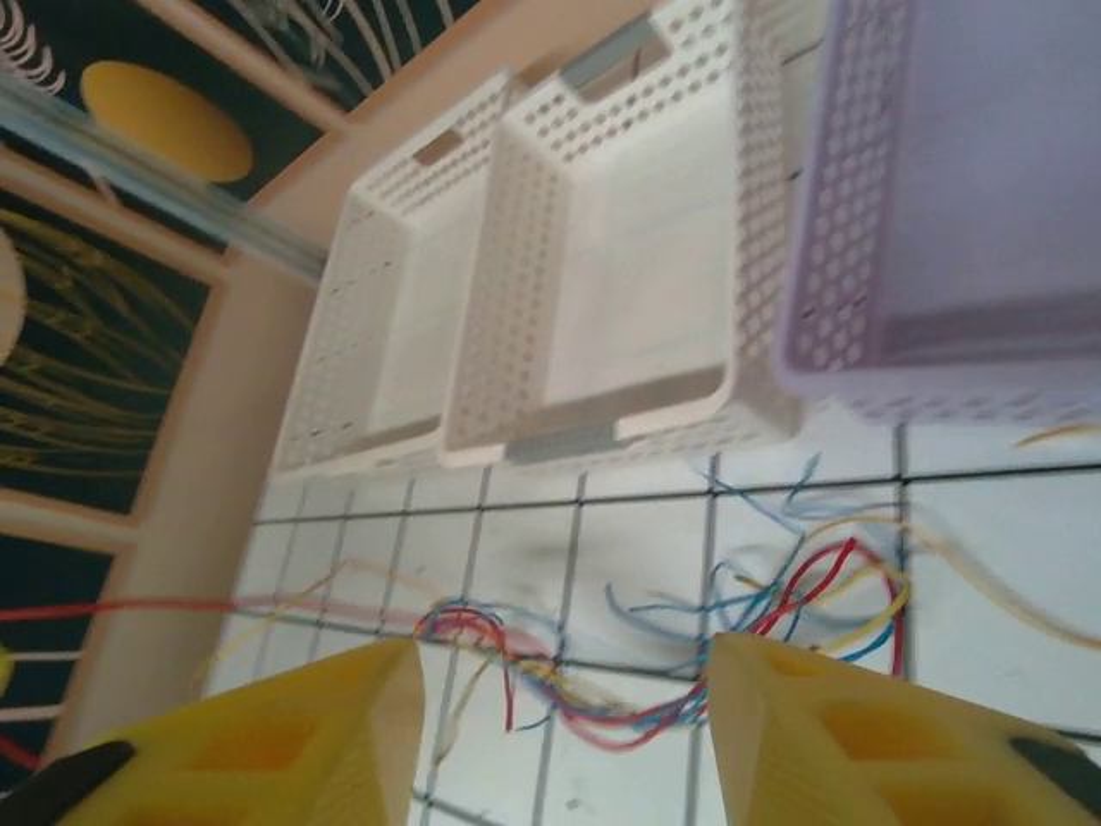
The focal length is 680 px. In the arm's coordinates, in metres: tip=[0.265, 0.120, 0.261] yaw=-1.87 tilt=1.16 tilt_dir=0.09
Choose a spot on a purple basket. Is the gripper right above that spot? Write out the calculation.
Purple basket: pixel (941, 300)
Where the gripper would land: (1013, 765)
Offset right in the picture ≈ 0.037 m, after correcting for the viewing angle (in raw pixels, the point is left of the landing spot)
Offset up in the picture ≈ 0.197 m
Picture right, in the arm's axes = (cos(yaw), sin(yaw)) = (cos(-1.87), sin(-1.87)) = (-0.295, -0.956)
Picture up, in the arm's axes = (-sin(yaw), cos(yaw)) = (0.956, -0.295)
Move = offset right * picture right + offset up * picture up = 0.037 * (-0.295, -0.956) + 0.197 * (0.956, -0.295) = (0.177, -0.093) m
Goal = tip + move = (0.265, 0.120) + (0.177, -0.093) = (0.442, 0.027) m
Distance to move = sqrt(0.177^2 + (-0.093)^2) = 0.200 m
Lined up (within 0.02 m)? 0.200 >= 0.02, so no
